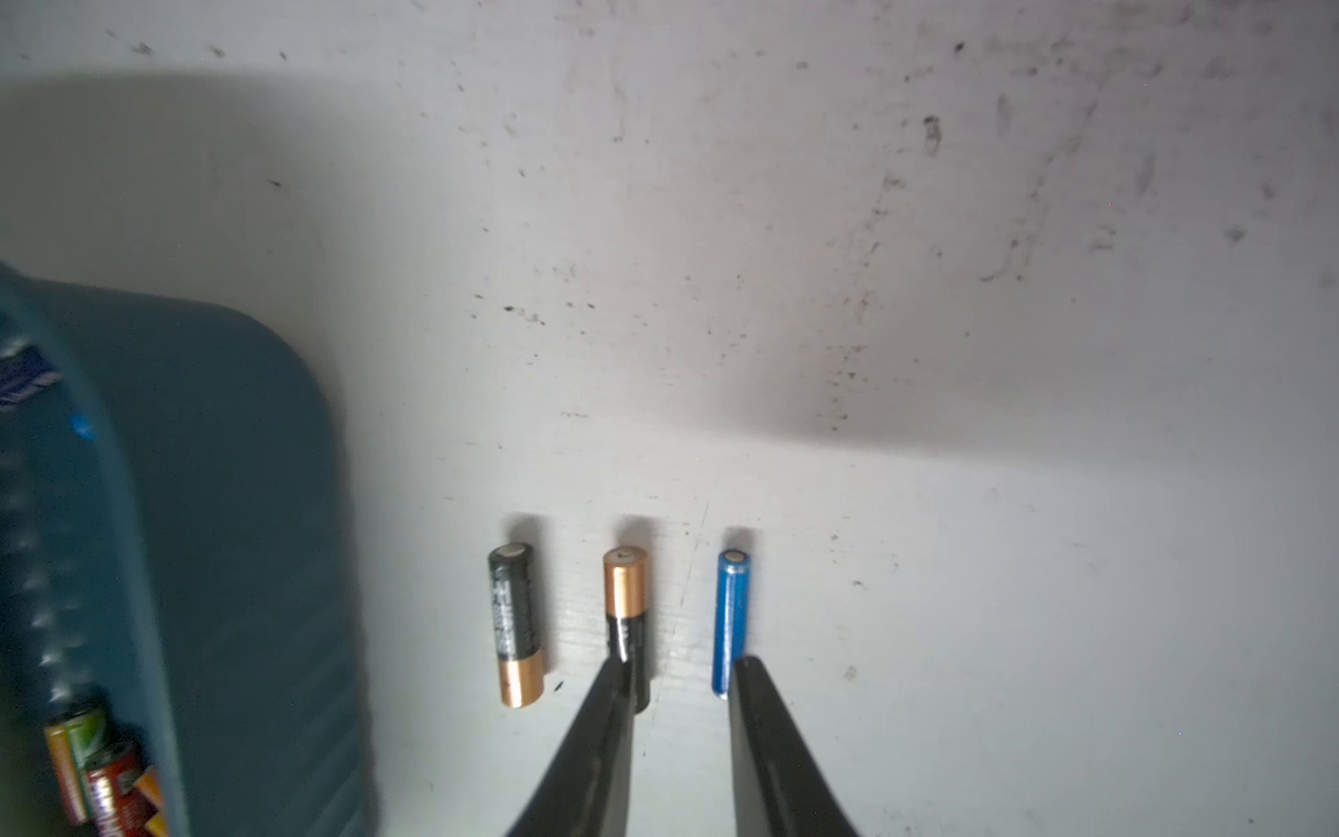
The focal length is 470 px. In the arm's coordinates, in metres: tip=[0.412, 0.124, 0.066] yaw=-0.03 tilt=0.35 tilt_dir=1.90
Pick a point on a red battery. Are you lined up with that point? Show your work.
Red battery: at (114, 765)
Where the gripper would land: (696, 558)
Offset right in the picture ≈ -0.227 m
Offset up in the picture ≈ -0.089 m
Picture right, in the arm's axes = (cos(yaw), sin(yaw)) = (cos(-0.03), sin(-0.03)) = (1.000, -0.030)
Picture up, in the arm's axes = (-sin(yaw), cos(yaw)) = (0.030, 1.000)
Move = offset right × picture right + offset up × picture up = -0.227 × (1.000, -0.030) + (-0.089) × (0.030, 1.000) = (-0.230, -0.082) m
Target = tip + move = (0.412, 0.124) + (-0.230, -0.082) = (0.182, 0.042) m
Distance to move = √((-0.230)² + (-0.082)²) = 0.244 m
Lined up (within 0.02 m)? 0.244 ≥ 0.02, so no
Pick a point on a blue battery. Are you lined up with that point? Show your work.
Blue battery: at (732, 565)
Where the gripper would land: (696, 558)
Offset right in the picture ≈ 0.012 m
Offset up in the picture ≈ 0.002 m
Picture right, in the arm's axes = (cos(yaw), sin(yaw)) = (cos(-0.03), sin(-0.03)) = (1.000, -0.030)
Picture up, in the arm's axes = (-sin(yaw), cos(yaw)) = (0.030, 1.000)
Move = offset right × picture right + offset up × picture up = 0.012 × (1.000, -0.030) + 0.002 × (0.030, 1.000) = (0.012, 0.002) m
Target = tip + move = (0.412, 0.124) + (0.012, 0.002) = (0.424, 0.126) m
Distance to move = √(0.012² + 0.002²) = 0.012 m
Lined up (within 0.02 m)? 0.012 < 0.02, so yes
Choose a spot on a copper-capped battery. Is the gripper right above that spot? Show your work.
Copper-capped battery: at (509, 559)
Where the gripper would land: (696, 558)
Offset right in the picture ≈ -0.058 m
Offset up in the picture ≈ 0.001 m
Picture right, in the arm's axes = (cos(yaw), sin(yaw)) = (cos(-0.03), sin(-0.03)) = (1.000, -0.030)
Picture up, in the arm's axes = (-sin(yaw), cos(yaw)) = (0.030, 1.000)
Move = offset right × picture right + offset up × picture up = -0.058 × (1.000, -0.030) + 0.001 × (0.030, 1.000) = (-0.058, 0.003) m
Target = tip + move = (0.412, 0.124) + (-0.058, 0.003) = (0.354, 0.127) m
Distance to move = √((-0.058)² + 0.003²) = 0.058 m
Lined up (within 0.02 m)? 0.058 ≥ 0.02, so no
